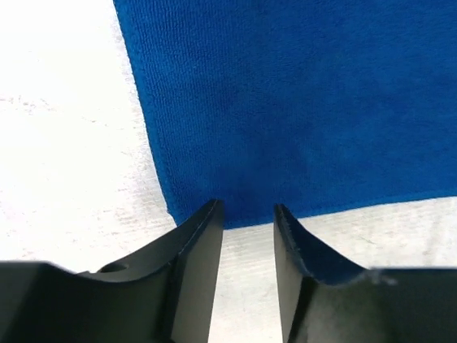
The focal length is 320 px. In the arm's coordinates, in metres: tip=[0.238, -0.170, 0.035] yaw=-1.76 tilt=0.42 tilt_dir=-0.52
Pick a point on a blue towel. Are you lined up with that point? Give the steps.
Blue towel: at (318, 93)
Where the gripper would land: (243, 187)
Error right in the picture: about 0.034 m
Error up in the picture: about 0.049 m
Picture right, in the arm's axes = (cos(yaw), sin(yaw)) = (cos(-1.76), sin(-1.76)) = (-0.188, -0.982)
Picture up, in the arm's axes = (-sin(yaw), cos(yaw)) = (0.982, -0.188)
Move = error right * picture right + error up * picture up = 0.034 * (-0.188, -0.982) + 0.049 * (0.982, -0.188) = (0.042, -0.043) m
Goal = tip + move = (0.238, -0.170) + (0.042, -0.043) = (0.280, -0.213) m
Length of the move = sqrt(0.042^2 + (-0.043)^2) = 0.060 m
Lined up (within 0.02 m)? 0.060 >= 0.02, so no
